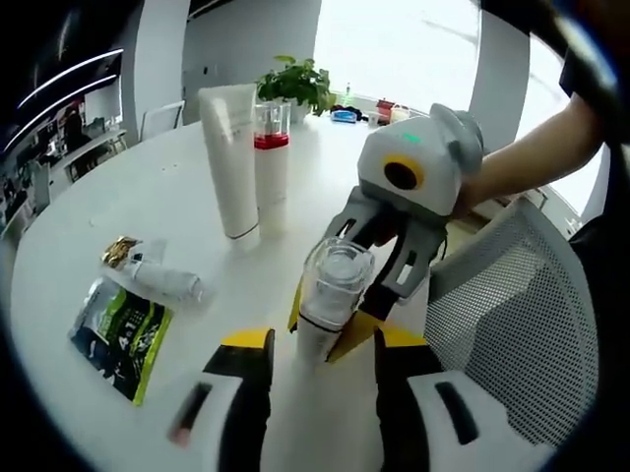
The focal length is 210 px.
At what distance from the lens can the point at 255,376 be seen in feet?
0.22

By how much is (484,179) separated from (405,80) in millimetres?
2254

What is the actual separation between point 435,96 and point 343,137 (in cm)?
174.6

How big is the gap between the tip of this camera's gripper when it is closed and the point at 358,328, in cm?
3.4

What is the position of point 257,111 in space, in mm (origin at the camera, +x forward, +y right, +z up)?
(169, -60, 119)

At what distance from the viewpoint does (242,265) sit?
0.760ft

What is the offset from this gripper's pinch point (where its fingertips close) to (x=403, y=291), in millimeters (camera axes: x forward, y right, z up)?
(10, 61, 11)

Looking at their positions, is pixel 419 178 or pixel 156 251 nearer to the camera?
pixel 419 178

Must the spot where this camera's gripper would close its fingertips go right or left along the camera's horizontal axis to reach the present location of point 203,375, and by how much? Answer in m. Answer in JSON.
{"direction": "left", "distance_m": 0.044}

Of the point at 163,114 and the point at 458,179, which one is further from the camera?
the point at 163,114

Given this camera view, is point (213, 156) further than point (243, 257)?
No

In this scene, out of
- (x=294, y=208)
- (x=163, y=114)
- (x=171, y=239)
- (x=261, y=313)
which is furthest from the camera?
(x=163, y=114)

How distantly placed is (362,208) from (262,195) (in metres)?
0.12

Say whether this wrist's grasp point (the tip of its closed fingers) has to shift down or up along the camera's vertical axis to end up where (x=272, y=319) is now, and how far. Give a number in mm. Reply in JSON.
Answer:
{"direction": "down", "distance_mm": 31}

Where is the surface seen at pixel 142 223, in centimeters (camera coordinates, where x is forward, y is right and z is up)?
(25.8, -30.1, 2.0)

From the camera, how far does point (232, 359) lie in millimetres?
75

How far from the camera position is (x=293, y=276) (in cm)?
22.9

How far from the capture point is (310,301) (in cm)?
9.5

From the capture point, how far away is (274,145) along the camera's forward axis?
0.20 metres

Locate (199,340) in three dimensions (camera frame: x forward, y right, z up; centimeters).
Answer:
(15.4, -11.3, -10.0)

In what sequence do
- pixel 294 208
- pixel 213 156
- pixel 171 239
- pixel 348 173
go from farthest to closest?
1. pixel 348 173
2. pixel 294 208
3. pixel 171 239
4. pixel 213 156

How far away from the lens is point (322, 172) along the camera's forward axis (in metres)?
0.45

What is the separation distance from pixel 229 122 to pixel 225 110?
0.01 meters

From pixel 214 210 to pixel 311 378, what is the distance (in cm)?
27.7

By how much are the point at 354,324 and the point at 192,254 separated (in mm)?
216

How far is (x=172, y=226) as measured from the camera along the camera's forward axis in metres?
0.26

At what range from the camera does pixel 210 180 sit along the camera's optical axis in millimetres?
378
